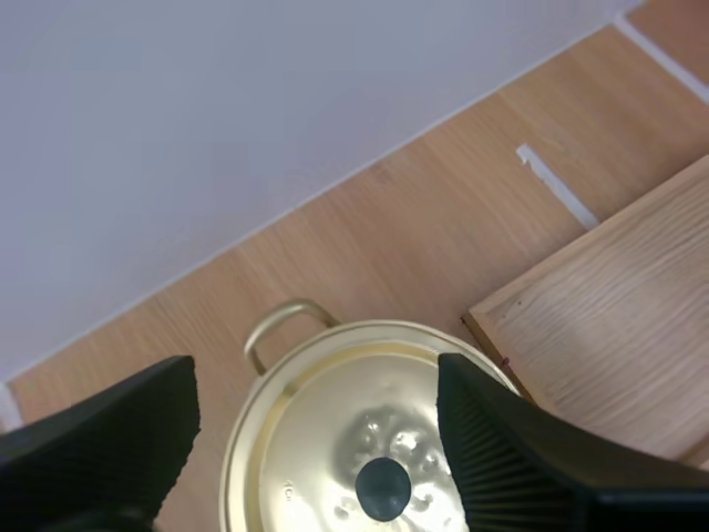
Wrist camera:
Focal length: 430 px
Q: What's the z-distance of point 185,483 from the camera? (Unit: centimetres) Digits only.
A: 29.4
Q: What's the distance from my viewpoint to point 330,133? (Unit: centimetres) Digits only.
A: 30.3
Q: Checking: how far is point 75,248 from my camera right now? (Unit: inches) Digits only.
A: 9.9
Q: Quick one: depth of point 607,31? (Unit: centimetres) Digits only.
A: 40.0
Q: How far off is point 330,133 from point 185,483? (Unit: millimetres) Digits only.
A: 263
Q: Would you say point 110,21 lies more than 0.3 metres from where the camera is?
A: No.
